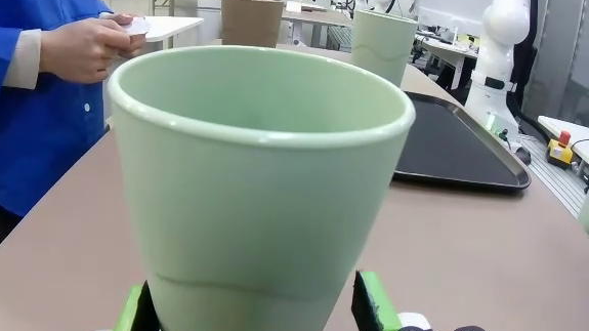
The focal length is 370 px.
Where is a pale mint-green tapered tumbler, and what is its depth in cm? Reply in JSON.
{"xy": [261, 197], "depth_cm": 7.3}
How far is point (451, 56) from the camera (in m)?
2.313
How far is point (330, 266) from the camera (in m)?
0.095
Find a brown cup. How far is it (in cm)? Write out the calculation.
Position in the image: (252, 21)
Endpoints: (221, 19), (279, 23)
Apparent span = √((279 − 221)² + (23 − 19)²) = 58 px
True span ≈ 7.8 cm
Depth = focal length × true span / apparent span = 370 × 7.8 / 58 = 49.8 cm
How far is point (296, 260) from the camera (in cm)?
8.6
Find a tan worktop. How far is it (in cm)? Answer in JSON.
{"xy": [508, 259], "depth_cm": 27.9}
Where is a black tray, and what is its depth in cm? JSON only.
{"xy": [450, 152], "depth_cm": 46.8}
